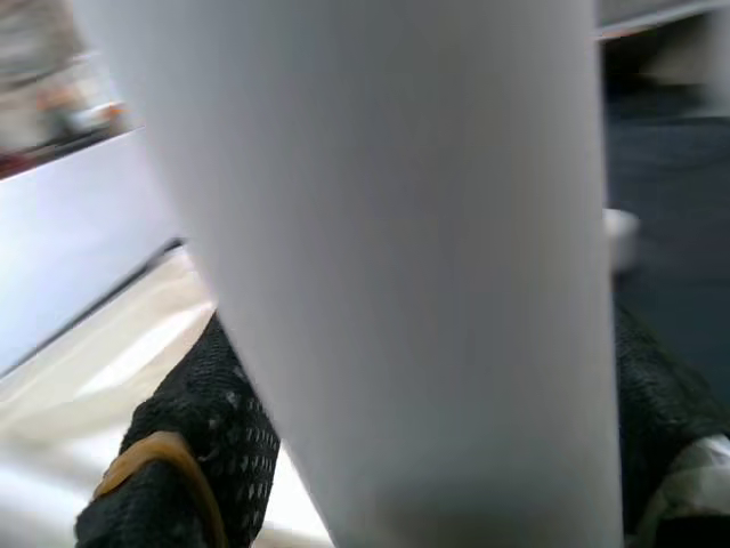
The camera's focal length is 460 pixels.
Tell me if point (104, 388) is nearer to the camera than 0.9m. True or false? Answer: True.
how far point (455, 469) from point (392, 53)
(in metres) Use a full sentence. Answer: The vector from point (455, 469) to point (392, 53) has a length of 0.047m.
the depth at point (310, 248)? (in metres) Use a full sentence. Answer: Point (310, 248) lies at roughly 0.053m from the camera.
